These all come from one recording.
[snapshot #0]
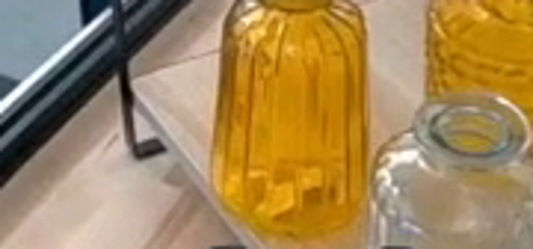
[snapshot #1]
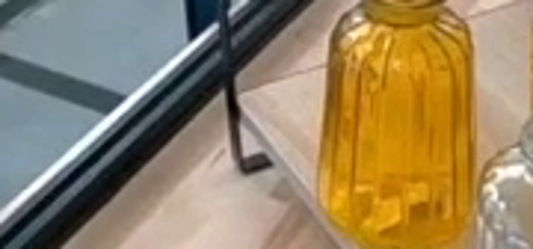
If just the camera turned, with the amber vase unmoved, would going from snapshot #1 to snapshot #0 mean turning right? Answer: yes
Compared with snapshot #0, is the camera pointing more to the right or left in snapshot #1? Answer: left
